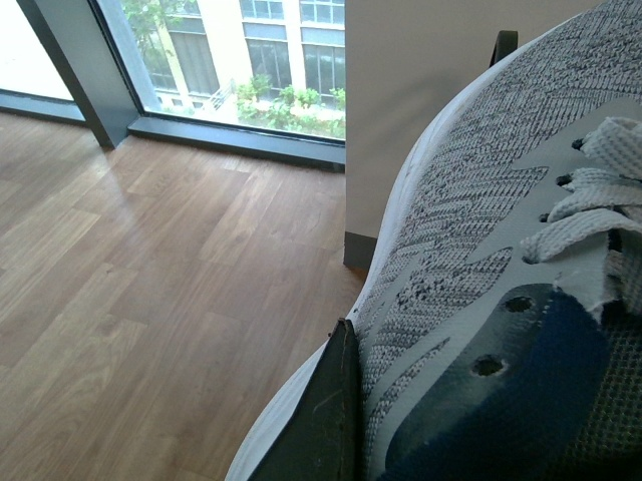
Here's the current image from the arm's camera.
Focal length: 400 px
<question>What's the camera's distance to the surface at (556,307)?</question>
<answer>Roughly 2.4 inches.</answer>
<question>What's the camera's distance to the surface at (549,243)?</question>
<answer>Roughly 2.9 inches.</answer>
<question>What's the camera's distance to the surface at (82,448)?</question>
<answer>Roughly 27.1 inches.</answer>
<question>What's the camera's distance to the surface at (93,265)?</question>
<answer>Roughly 38.6 inches.</answer>
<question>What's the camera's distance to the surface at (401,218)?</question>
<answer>Roughly 4.9 inches.</answer>
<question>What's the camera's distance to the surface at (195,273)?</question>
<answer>Roughly 37.1 inches.</answer>
